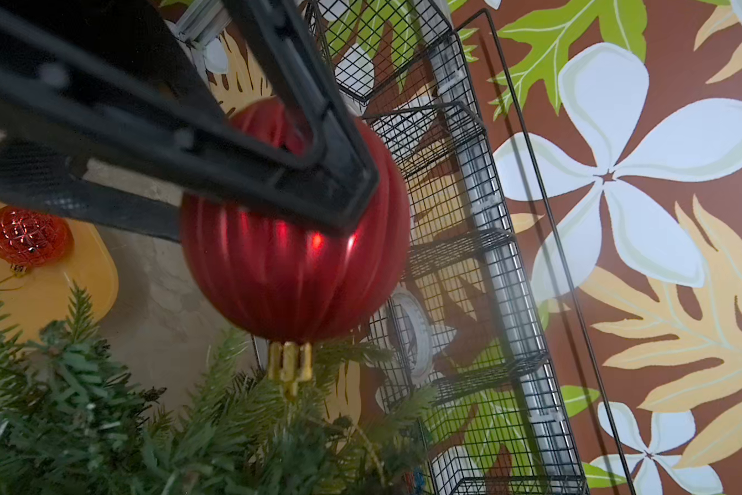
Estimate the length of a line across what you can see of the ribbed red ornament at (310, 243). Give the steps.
Real span ~ 5.1 cm
Endpoints: (202, 290), (408, 202)
Span in pixels = sqrt((408 - 202)**2 + (290 - 202)**2) = 224 px
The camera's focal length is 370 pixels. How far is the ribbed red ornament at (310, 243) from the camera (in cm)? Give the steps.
Distance = focal length * real span / span in pixels = 370 * 5.1 / 224 = 8.4 cm
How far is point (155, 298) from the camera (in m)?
0.462
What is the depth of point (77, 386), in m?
0.111
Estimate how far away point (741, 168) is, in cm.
30.6
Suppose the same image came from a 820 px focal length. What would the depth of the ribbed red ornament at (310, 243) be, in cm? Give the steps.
Distance = focal length * real span / span in pixels = 820 * 5.1 / 224 = 18.7 cm
